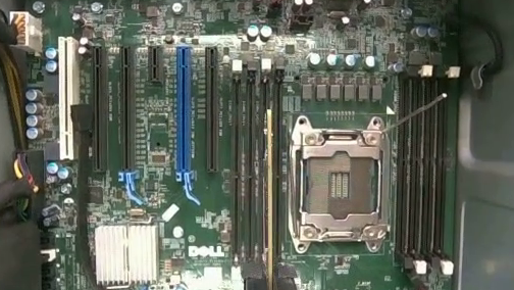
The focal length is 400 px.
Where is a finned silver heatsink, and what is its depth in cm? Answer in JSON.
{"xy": [125, 247], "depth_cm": 29.3}
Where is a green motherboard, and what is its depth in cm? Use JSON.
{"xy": [199, 91], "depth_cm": 29.7}
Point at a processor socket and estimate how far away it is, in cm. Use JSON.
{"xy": [339, 170], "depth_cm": 30.0}
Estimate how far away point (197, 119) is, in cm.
29.8
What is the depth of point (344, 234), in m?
0.301
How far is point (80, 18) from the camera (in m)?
0.282
